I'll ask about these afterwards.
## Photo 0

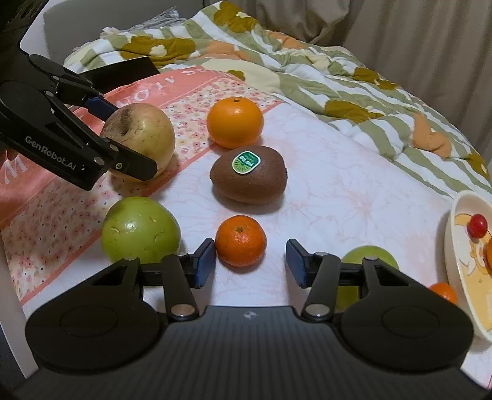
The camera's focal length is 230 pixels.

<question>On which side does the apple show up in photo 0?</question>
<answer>Left</answer>
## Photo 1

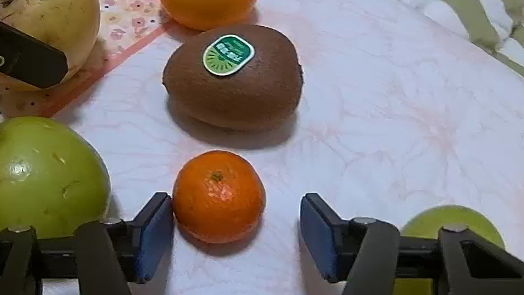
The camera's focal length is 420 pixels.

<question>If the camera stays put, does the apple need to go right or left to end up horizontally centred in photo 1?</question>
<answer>Right</answer>
